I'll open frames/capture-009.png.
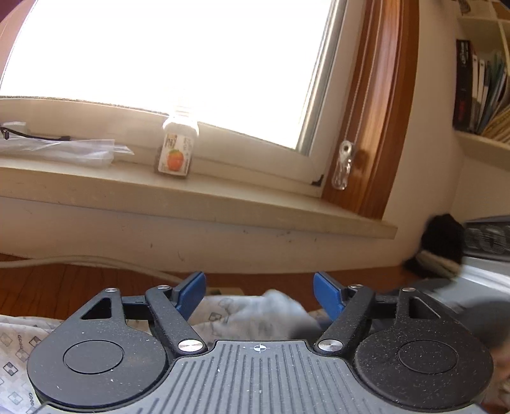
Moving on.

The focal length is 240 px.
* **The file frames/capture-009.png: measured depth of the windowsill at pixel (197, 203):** 8.8 inches
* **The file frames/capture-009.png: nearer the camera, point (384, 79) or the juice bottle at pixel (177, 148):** The juice bottle at pixel (177, 148)
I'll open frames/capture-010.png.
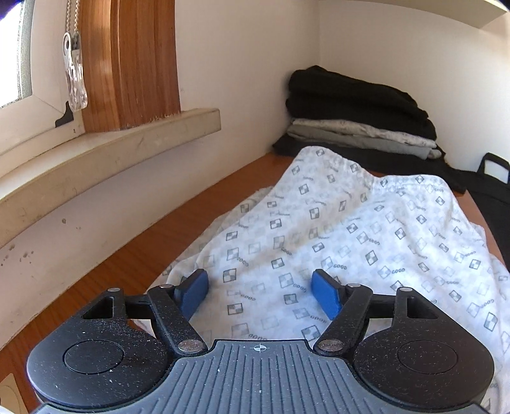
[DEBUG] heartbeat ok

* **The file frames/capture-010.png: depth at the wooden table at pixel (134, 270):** 7.5 inches
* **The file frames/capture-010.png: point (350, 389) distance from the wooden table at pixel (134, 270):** 7.9 inches
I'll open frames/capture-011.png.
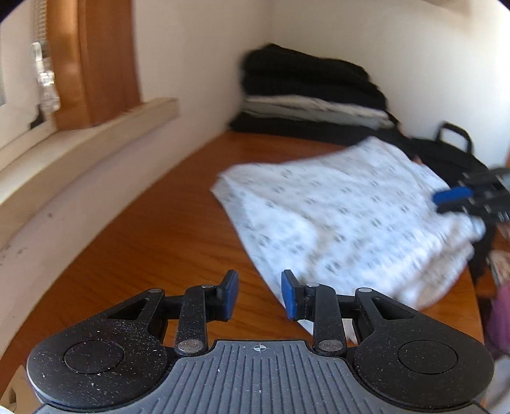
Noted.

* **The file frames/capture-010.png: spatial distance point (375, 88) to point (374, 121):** 2.9 inches
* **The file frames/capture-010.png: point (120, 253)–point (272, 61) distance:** 16.3 inches
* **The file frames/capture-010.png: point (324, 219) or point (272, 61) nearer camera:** Point (324, 219)
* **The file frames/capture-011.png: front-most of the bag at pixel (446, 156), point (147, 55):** Point (147, 55)
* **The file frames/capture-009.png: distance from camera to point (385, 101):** 14.0 inches
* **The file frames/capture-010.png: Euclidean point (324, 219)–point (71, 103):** 10.6 inches
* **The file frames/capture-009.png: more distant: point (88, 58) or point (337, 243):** Point (337, 243)
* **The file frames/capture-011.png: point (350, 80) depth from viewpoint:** 16.5 inches
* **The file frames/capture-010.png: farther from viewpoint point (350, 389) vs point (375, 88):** Point (375, 88)
